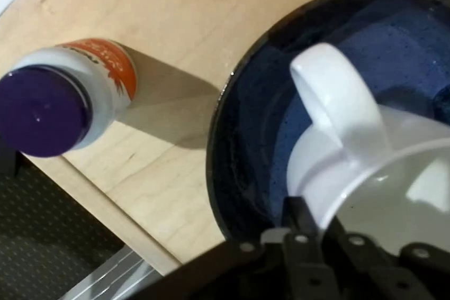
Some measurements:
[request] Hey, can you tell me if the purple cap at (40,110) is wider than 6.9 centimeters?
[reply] Nope.
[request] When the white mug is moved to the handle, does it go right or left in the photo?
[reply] Left.
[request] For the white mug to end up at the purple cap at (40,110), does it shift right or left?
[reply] Left.
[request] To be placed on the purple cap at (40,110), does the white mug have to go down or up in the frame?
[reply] Up.
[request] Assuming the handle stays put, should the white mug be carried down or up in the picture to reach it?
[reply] Up.
